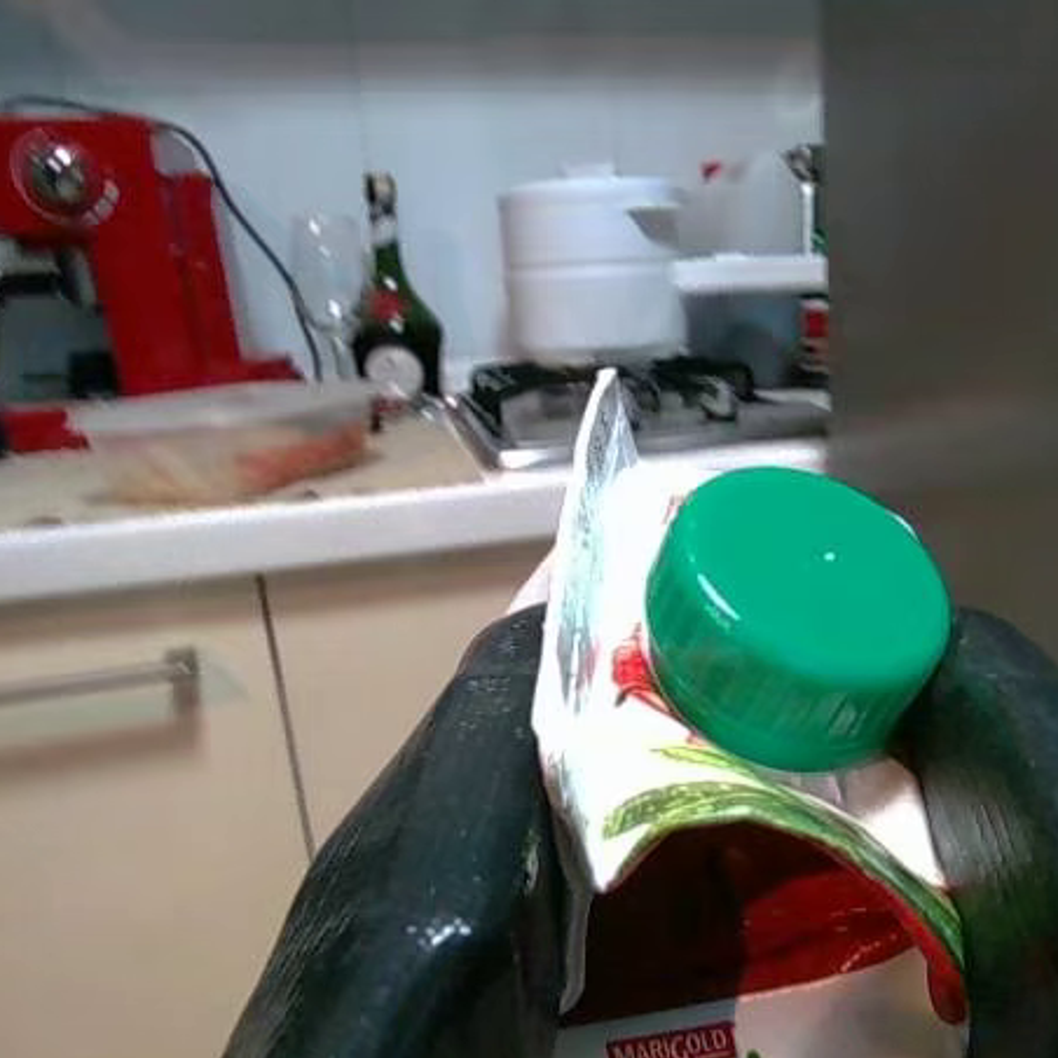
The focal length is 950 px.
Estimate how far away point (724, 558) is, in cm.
8.1
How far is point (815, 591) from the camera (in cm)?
8.1
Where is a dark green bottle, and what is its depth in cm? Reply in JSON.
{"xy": [396, 340], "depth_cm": 100.3}
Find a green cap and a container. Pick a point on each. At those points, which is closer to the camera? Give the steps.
Green cap: at (797, 609), depth ≈ 7.9 cm
Container: at (225, 443), depth ≈ 58.9 cm
Compare the depths: 7.9 < 58.9
Closer to the camera: green cap
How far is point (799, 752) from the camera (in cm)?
8.1
